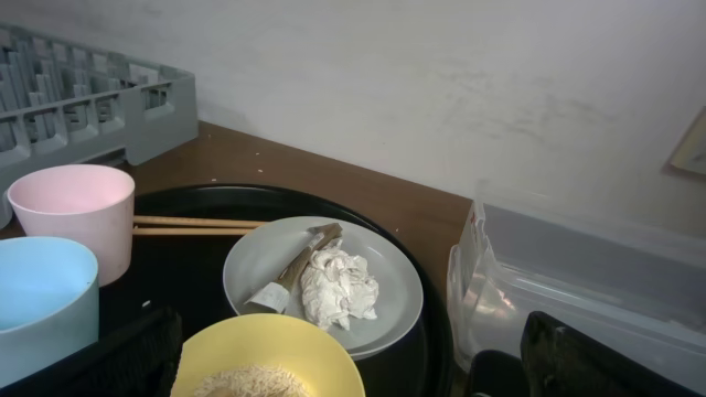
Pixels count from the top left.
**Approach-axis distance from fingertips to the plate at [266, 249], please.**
0.243 m

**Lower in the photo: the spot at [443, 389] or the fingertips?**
the spot at [443, 389]

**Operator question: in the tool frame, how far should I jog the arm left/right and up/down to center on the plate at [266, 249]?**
0.088 m to the left; 0.132 m down

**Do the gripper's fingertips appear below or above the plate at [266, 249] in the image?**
below

